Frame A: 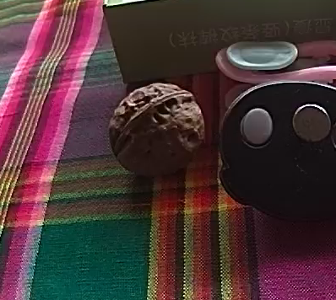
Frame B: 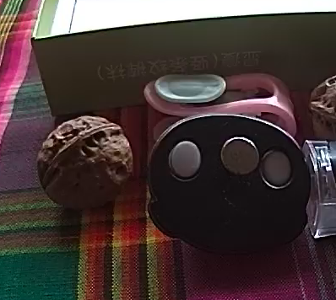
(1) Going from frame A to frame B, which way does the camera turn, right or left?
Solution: right
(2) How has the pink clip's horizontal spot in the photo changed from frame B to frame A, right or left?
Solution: right
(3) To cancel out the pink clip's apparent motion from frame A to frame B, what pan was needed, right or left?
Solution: left
